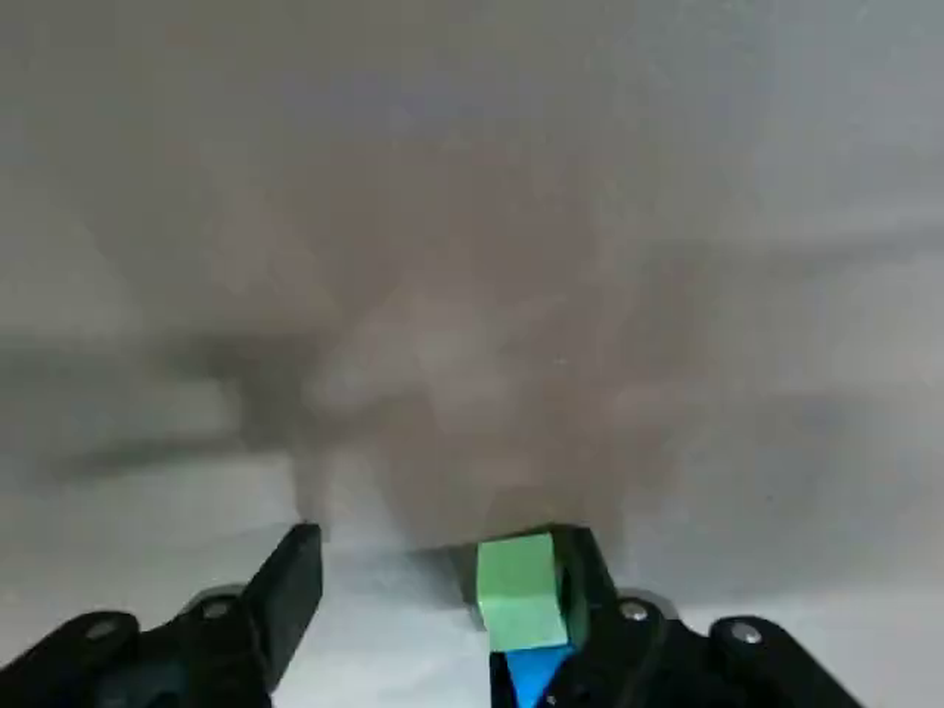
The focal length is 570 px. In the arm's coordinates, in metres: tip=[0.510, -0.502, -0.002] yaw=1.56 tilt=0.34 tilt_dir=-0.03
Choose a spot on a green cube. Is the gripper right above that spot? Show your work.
Green cube: at (519, 592)
Where the gripper would land: (444, 547)
Gap right in the picture: about 0.020 m
Gap up in the picture: about 0.007 m, ignoring height (the point only appears below the landing spot because of the viewpoint)
Picture right, in the arm's axes = (cos(yaw), sin(yaw)) = (cos(1.56), sin(1.56)) = (0.011, 1.000)
Picture up, in the arm's axes = (-sin(yaw), cos(yaw)) = (-1.000, 0.011)
Move = gap right * picture right + gap up * picture up = 0.020 * (0.011, 1.000) + 0.007 * (-1.000, 0.011) = (-0.007, 0.020) m
Target = tip + move = (0.510, -0.502) + (-0.007, 0.020) = (0.503, -0.482) m
Distance to move = sqrt((-0.007)^2 + 0.020^2) = 0.021 m
Lined up (within 0.02 m)? 0.021 >= 0.02, so no
